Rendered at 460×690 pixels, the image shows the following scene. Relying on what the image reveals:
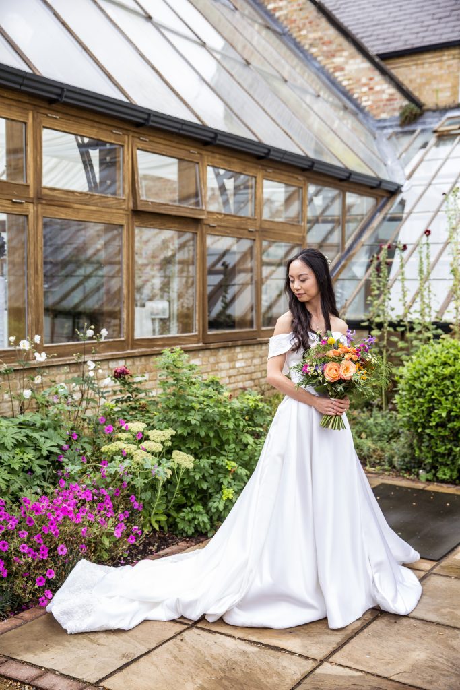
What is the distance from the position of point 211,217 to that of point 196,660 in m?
5.62

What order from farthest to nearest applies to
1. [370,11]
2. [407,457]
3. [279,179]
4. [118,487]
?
[370,11], [279,179], [407,457], [118,487]

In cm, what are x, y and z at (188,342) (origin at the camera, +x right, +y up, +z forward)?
(-47, 3, 783)

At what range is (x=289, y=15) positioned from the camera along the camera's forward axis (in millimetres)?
14031

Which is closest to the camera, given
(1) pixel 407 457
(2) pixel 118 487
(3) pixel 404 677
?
(3) pixel 404 677

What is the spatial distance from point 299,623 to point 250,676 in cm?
61

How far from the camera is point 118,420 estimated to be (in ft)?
17.9

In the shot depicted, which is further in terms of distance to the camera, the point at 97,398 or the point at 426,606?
the point at 97,398

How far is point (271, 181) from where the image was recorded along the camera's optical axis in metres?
9.18

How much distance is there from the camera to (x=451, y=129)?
41.3 feet

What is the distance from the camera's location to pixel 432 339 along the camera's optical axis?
736 centimetres

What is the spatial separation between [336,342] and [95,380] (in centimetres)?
316

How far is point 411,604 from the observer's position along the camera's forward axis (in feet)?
12.6

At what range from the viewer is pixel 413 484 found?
259 inches

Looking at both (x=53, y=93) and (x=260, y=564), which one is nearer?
(x=260, y=564)

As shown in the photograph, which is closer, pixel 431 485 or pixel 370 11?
pixel 431 485

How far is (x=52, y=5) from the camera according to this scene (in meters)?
6.91

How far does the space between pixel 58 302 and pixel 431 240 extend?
628 cm

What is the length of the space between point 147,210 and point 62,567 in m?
3.99

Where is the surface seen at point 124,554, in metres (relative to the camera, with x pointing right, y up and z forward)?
(-0.66, -1.32, 4.42)

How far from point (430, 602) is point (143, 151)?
5.06m

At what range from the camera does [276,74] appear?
11375 millimetres

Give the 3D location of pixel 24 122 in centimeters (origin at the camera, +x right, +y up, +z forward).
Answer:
(-172, 186, 587)
